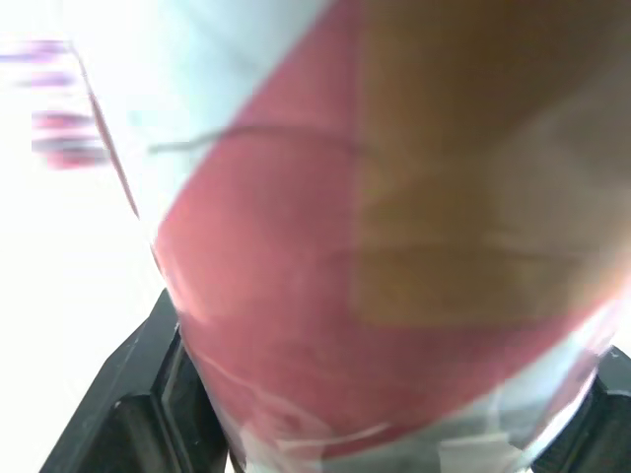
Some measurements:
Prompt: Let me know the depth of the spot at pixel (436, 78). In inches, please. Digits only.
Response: 1.6

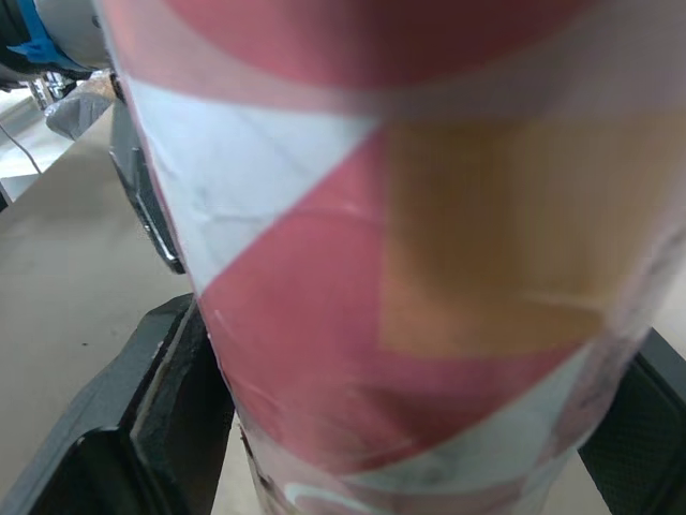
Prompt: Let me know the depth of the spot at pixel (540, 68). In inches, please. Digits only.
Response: 1.5

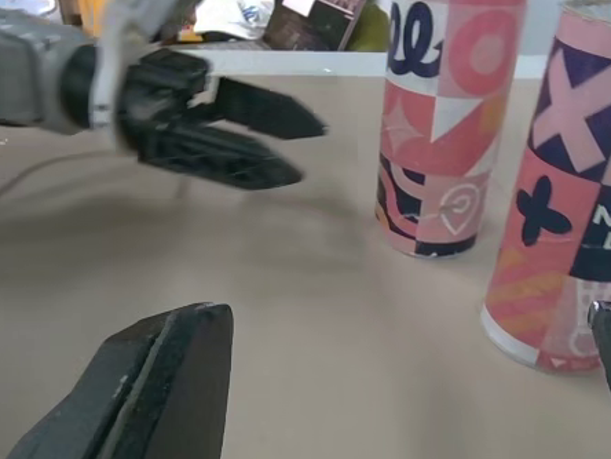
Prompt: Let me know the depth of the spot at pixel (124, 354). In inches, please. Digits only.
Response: 2.8

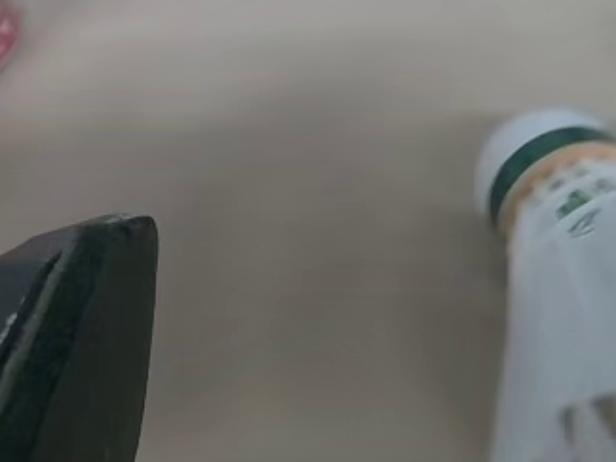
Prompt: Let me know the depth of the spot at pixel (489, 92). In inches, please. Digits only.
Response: 6.2

